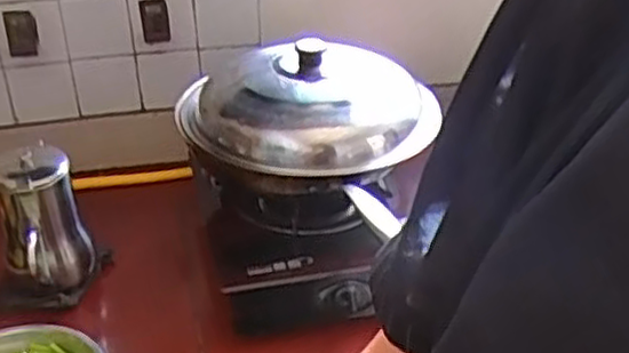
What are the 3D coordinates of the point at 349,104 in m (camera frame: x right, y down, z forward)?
(0.048, -0.099, 1.126)

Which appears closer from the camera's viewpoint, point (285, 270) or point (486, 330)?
point (486, 330)

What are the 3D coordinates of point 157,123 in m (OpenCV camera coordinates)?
(-0.323, -0.107, 1.676)

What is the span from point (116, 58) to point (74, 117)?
0.497ft

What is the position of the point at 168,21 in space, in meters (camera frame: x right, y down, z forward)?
(-0.281, -0.298, 1.585)

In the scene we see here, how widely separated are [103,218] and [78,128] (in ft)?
0.897

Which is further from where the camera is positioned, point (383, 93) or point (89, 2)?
point (89, 2)

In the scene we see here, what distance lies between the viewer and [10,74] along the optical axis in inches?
63.00

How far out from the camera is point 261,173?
3.626 feet

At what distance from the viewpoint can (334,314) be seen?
110.2 centimetres

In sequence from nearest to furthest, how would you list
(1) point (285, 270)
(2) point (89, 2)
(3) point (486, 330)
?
(3) point (486, 330), (1) point (285, 270), (2) point (89, 2)

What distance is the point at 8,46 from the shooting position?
156.2 cm

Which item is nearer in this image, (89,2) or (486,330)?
(486,330)

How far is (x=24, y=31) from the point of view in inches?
61.16

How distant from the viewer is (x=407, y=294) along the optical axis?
1.065 feet

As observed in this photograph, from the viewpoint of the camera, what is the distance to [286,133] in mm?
1111

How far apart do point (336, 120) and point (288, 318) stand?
279mm

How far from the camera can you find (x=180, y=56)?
165.4cm

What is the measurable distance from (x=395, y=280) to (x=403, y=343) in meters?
0.028

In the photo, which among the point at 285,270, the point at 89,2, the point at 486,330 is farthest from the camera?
the point at 89,2

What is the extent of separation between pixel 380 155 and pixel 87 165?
789 mm

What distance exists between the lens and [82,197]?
156.0 cm

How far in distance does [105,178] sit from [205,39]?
0.350 metres
